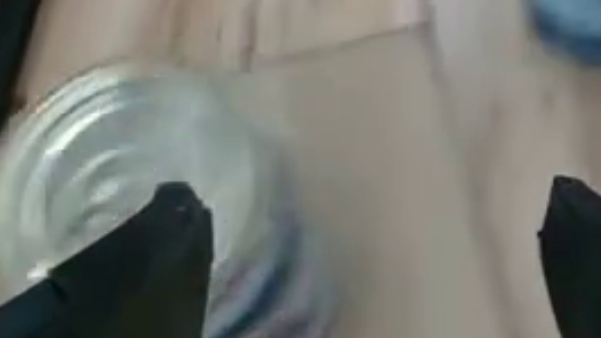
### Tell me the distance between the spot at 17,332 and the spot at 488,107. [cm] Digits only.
32.6

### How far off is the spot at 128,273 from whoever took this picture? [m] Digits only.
0.077

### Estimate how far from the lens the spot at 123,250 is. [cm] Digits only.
8.4

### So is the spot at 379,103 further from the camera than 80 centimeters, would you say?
no

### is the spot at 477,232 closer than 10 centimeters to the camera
no

